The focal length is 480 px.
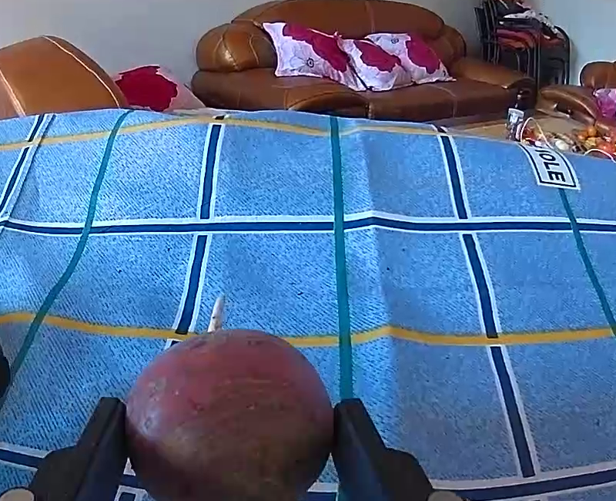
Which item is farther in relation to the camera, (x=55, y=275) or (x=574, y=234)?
(x=574, y=234)

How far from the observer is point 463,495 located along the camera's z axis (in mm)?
152

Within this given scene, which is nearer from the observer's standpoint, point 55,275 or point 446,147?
point 55,275

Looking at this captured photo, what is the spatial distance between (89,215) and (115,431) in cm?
21.6

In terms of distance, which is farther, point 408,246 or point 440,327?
point 408,246

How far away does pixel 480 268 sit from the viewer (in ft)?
0.813

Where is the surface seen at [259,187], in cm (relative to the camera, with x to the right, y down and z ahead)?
(-2.8, -3.7, 28.0)

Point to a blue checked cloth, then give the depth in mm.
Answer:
(453, 296), 237 mm

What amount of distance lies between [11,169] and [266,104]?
1.855 meters

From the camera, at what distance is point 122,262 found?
0.257m

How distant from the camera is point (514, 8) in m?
3.146

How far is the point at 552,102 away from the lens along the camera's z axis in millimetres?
2729

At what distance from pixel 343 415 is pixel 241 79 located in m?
2.289

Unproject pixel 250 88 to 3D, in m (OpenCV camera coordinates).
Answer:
(-0.249, -0.763, 2.122)

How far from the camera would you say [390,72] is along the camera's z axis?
239.3 cm

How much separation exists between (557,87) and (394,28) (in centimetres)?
115.3

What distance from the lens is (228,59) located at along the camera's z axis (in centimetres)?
228.8

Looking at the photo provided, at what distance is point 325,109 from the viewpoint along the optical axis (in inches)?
80.13
